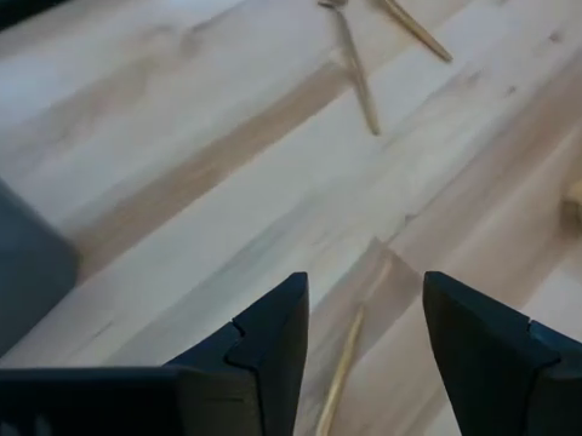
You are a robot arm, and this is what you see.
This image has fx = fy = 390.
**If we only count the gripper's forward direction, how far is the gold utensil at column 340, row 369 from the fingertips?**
Roughly 6.1 cm ahead of the tips.

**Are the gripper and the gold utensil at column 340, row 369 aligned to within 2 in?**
nope

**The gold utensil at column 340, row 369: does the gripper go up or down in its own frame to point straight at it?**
Go down.

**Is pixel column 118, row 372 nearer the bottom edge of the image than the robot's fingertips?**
Yep.

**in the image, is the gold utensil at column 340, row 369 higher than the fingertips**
Nope.

